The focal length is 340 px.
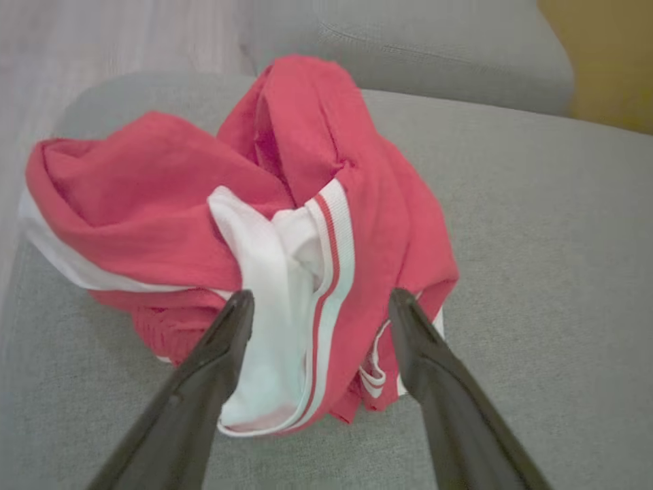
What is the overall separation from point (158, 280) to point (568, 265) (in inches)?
17.59

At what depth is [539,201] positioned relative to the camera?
43.8 cm

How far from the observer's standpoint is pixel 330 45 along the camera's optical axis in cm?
53.1

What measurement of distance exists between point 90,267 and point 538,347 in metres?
0.38

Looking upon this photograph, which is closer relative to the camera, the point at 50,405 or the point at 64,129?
the point at 50,405

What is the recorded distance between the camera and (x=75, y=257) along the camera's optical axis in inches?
6.48

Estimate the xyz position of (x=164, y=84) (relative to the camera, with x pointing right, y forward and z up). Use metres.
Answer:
(-0.174, 0.360, 0.174)

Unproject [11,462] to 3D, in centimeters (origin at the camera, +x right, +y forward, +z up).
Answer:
(-18.9, 19.1, -13.0)

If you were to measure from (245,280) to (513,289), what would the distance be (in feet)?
1.05

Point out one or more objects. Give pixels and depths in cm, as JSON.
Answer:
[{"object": "seat", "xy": [563, 272], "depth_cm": 40.1}]

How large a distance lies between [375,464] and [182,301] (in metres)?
0.18

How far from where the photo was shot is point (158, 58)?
903 millimetres

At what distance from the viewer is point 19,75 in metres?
0.74

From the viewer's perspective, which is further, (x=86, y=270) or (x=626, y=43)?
(x=626, y=43)

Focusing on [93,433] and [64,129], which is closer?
[93,433]

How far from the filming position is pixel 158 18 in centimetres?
98.6

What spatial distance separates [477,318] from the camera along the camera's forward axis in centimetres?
33.2

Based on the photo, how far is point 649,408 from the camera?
351 millimetres
